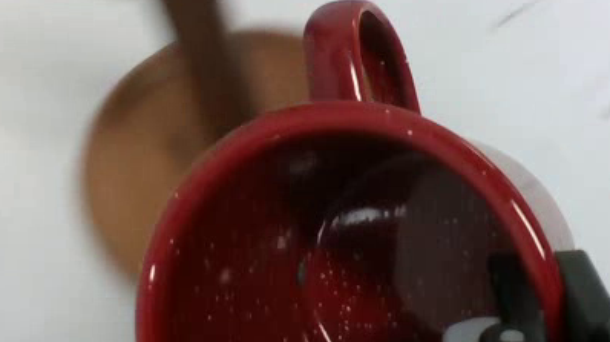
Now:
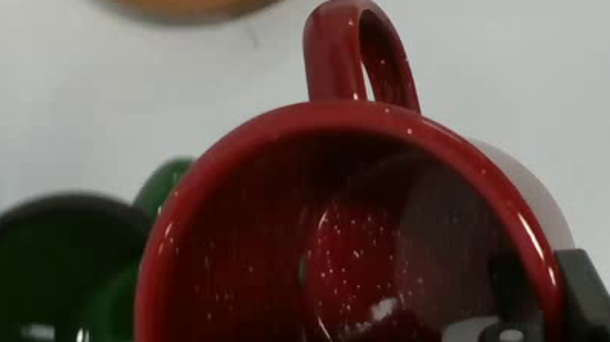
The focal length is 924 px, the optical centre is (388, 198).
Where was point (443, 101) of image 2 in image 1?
out of view
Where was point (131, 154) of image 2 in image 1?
out of view
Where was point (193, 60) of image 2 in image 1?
out of view
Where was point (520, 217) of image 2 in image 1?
moved
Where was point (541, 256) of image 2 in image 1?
moved
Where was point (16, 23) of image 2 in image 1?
[8, 259]
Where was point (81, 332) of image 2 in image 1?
out of view
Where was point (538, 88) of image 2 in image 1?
out of view
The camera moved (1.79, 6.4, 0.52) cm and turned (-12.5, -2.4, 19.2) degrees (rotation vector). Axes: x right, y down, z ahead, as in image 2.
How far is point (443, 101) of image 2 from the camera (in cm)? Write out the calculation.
Match in image 1: out of view, so can't triangulate
Depth ≈ 35.9 cm
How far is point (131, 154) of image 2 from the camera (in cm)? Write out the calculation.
Match in image 1: out of view, so can't triangulate
Depth ≈ 38.1 cm
